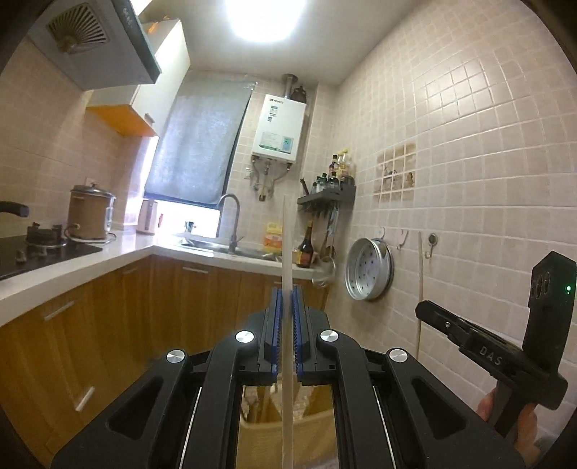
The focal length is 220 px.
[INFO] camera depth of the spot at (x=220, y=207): 64 inches.
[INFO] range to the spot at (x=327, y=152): 64 inches.
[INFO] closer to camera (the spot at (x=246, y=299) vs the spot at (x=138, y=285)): The spot at (x=138, y=285).
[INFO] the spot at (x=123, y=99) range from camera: 28 inches.
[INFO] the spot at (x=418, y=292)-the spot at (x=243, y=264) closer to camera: The spot at (x=418, y=292).
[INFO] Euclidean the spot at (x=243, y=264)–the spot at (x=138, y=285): 22 inches.
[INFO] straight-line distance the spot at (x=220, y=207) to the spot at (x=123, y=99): 42 inches.
